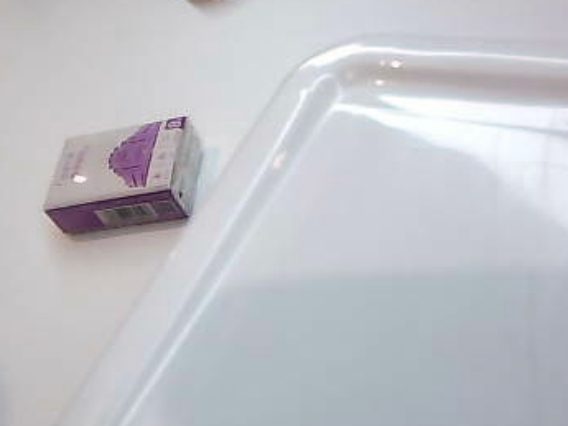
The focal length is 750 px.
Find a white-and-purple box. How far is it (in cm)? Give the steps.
Position in the image: (122, 176)
Edge pixels: (50, 185), (200, 165)
Apparent size = sqrt((200 - 50)**2 + (185 - 165)**2) = 151 px
Real size ~ 8.1 cm
Distance = focal length * real size / apparent size = 750 * 8.1 / 151 = 40.2 cm
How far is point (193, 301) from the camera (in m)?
0.345
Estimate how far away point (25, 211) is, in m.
0.442
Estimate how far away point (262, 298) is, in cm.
33.0
